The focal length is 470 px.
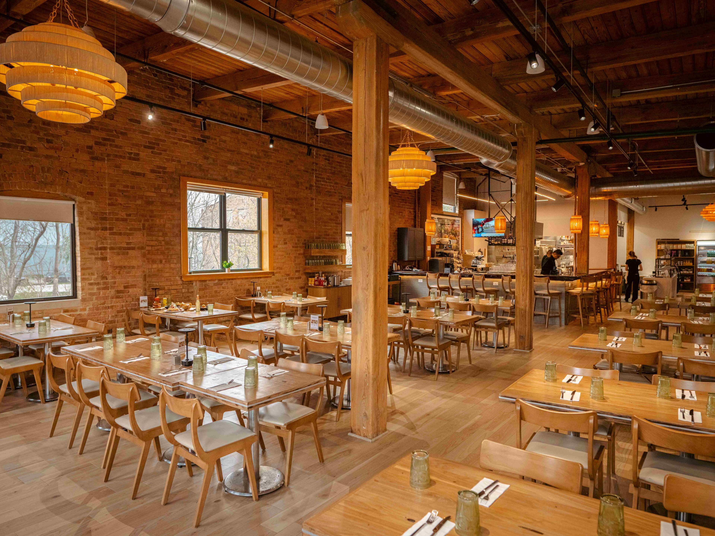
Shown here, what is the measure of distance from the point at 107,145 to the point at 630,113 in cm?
969

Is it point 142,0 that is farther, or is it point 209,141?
point 209,141

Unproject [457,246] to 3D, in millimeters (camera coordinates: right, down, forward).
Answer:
(3693, -799, 17125)

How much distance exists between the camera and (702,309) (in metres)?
7.49

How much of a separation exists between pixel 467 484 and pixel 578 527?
47 centimetres

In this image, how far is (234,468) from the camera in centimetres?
378

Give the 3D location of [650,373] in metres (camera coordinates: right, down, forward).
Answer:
(3.31, 1.19, 5.26)

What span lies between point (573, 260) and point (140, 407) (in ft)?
52.8

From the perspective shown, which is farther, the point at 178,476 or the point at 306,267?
the point at 306,267

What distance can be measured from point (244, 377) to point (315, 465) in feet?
3.24

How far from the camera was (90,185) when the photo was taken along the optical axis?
6.97 metres

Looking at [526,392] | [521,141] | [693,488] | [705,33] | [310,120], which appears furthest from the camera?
[310,120]

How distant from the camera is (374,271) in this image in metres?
4.31

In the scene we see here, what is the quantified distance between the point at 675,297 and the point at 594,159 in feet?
14.2

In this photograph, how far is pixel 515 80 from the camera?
7.09 meters

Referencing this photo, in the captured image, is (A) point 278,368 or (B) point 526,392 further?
(A) point 278,368

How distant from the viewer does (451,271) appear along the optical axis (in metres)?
15.1

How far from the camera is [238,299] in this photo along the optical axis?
8930 mm

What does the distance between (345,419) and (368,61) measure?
3.54 meters

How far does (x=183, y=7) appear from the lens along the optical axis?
338 cm

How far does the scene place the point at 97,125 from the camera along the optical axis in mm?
7004

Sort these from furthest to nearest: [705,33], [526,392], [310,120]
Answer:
[310,120] > [705,33] > [526,392]

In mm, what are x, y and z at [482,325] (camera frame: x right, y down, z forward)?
(2092, 958, 7781)
